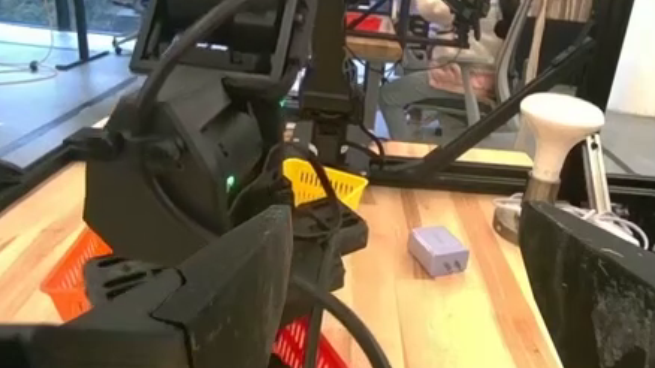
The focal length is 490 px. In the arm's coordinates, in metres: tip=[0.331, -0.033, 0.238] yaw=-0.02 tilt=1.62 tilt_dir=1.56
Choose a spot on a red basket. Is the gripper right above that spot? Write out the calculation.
Red basket: pixel (63, 283)
Spot straight below the gripper: below the image
Gap right in the image ≈ -0.233 m
Gap up in the image ≈ 0.224 m
Image right, in the arm's axes = (cos(yaw), sin(yaw)) = (cos(-0.02), sin(-0.02)) = (1.000, -0.020)
Image up, in the arm's axes = (-sin(yaw), cos(yaw)) = (0.020, 1.000)
Move = gap right × image right + gap up × image up = -0.233 × (1.000, -0.020) + 0.224 × (0.020, 1.000) = (-0.229, 0.229) m
Target = tip + move = (0.331, -0.033) + (-0.229, 0.229) = (0.102, 0.196) m
Distance to move = √((-0.229)² + 0.229²) = 0.324 m
Lined up (within 0.02 m)? 0.324 ≥ 0.02, so no
